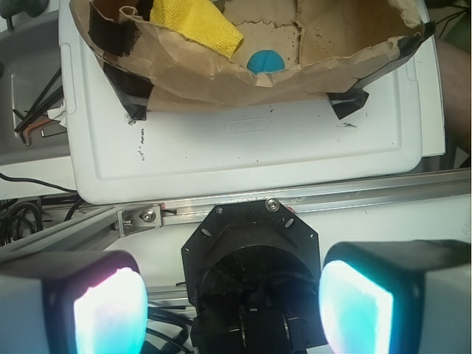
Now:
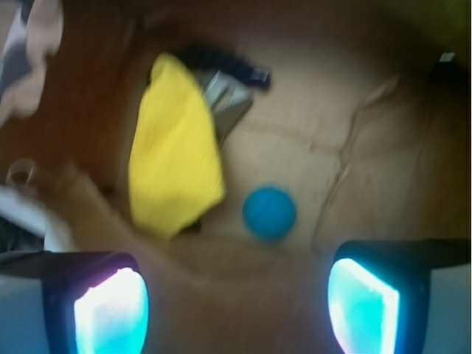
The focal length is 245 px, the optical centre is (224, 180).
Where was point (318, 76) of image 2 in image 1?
out of view
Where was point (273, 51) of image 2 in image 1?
out of view
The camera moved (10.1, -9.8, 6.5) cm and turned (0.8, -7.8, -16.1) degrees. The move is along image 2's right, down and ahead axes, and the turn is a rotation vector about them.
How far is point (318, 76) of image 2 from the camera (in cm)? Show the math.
Match in image 1: out of view, so can't triangulate
Depth ≈ 18.8 cm
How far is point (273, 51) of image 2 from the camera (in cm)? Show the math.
Match in image 1: out of view, so can't triangulate
Depth ≈ 19.5 cm
